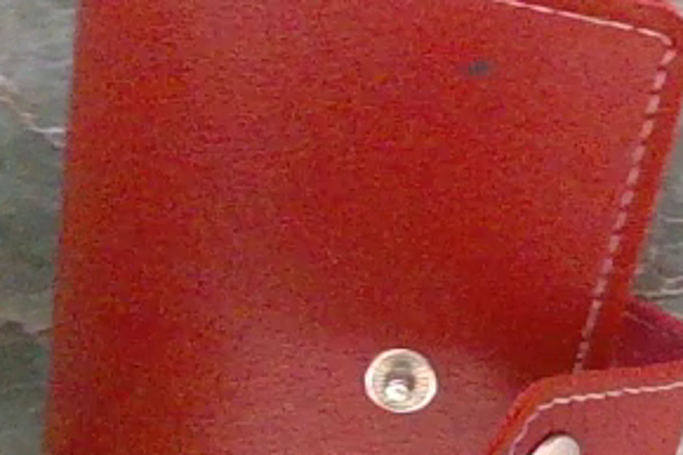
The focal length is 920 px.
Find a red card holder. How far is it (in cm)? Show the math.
Location: (356, 142)
Opposite edges: (61, 254), (629, 297)
Size in the image = √((629 - 61)² + (297 - 254)²) = 570 px
True size ≈ 7.0 cm
Distance from the camera = focal length · true size / size in the image = 920 · 7.0 / 570 = 11.3 cm
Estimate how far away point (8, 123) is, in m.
0.132
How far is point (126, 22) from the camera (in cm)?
10.5
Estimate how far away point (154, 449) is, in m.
0.115
